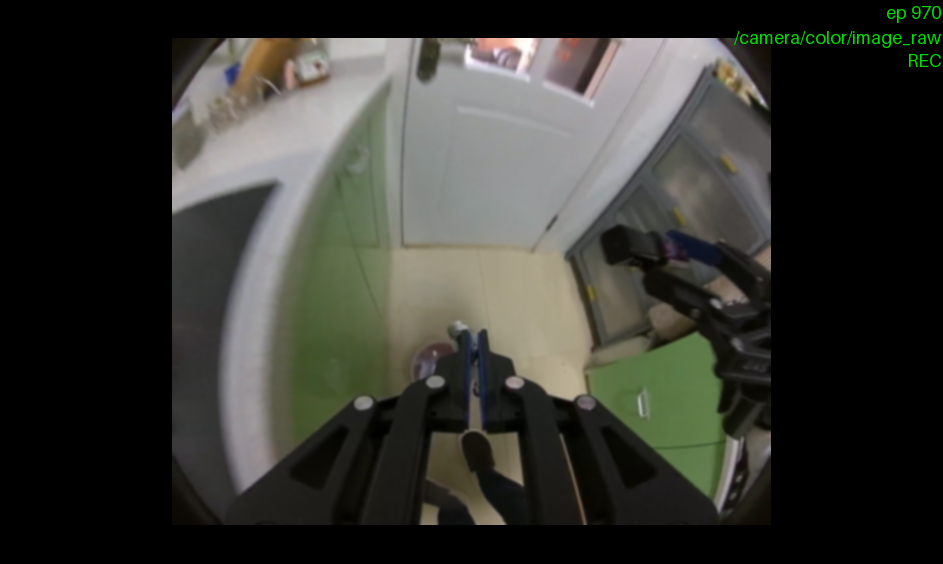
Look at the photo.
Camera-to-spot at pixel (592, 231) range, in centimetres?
About 109.3 cm.
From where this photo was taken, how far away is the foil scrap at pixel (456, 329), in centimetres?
About 13.1 cm.
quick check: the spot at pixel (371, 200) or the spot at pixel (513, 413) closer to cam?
The spot at pixel (513, 413).
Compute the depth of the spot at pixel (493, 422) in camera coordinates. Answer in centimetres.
About 6.4 cm.
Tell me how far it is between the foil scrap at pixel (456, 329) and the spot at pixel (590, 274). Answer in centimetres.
About 122.7 cm.
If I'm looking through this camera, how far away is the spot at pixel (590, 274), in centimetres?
About 115.5 cm.
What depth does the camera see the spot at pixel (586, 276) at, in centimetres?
About 116.5 cm.
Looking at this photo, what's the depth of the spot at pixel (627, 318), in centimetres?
About 89.3 cm.
